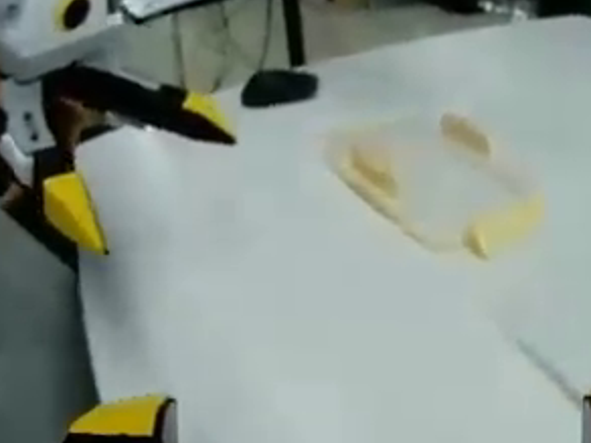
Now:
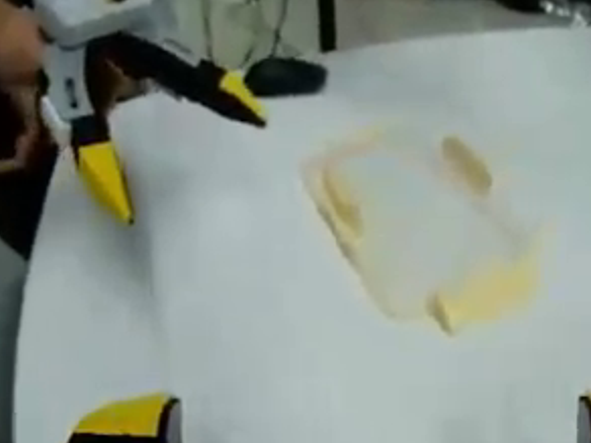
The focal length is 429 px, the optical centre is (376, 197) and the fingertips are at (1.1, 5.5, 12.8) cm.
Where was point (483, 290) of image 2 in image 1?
[504, 225]
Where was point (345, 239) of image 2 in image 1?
[379, 200]
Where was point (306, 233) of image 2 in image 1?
[338, 205]
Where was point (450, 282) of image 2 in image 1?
[477, 221]
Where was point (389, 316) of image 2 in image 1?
[429, 250]
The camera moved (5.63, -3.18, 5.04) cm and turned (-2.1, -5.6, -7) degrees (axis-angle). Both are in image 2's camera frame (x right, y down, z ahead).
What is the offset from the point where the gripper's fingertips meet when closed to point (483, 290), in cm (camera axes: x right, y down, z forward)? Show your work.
In image 1: (504, 225)
Lens distortion: small
Corrected for the turn = (504, 225) rotated by (2.1, 5.6, 7) degrees = (547, 228)
Parallax in x = 547 - 483 = 64 px
Pixels from centre = 547 - 376 = 171 px
Depth = (focal length × move right - pixels from centre × move ahead) / parallax = (429 × 5.63 - 171 × 5.04) / 64 = (2415.27 - 861.84) / 64 = 1553.43 / 64 = 24.3 cm
Right of the camera ≈ 6.3 cm
Down from the camera ≈ 5.5 cm
From the fingertips = (right, down, depth) - fingertips = (6.3, 5.5, 24.3) - (1.1, 5.5, 12.8) = (5.2, 0.0, 11.5) cm
Between the fingers? no
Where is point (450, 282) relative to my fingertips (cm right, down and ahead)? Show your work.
In image 1: (477, 221)
Lens distortion: small
Corrected for the turn = (477, 221) rotated by (2.1, 5.6, 7) degrees = (519, 221)
Parallax in x = 519 - 450 = 69 px
Pixels from centre = 519 - 376 = 143 px
Depth = (focal length × move right - pixels from centre × move ahead) / parallax = (429 × 5.63 - 143 × 5.04) / 69 = (2415.27 - 720.72) / 69 = 1694.55 / 69 = 24.6 cm
Right of the camera = (x - centre x) × depth / focal length = (450 - 376) × 24.6 / 429 = 4.2 cm
Down from the camera = (y - centre y) × depth / focal length = (282 - 197) × 24.6 / 429 = 4.9 cm
From the fingertips = (right, down, depth) - fingertips = (4.2, 4.9, 24.6) - (1.1, 5.5, 12.8) = (3.1, -0.6, 11.8) cm
Between the fingers? no
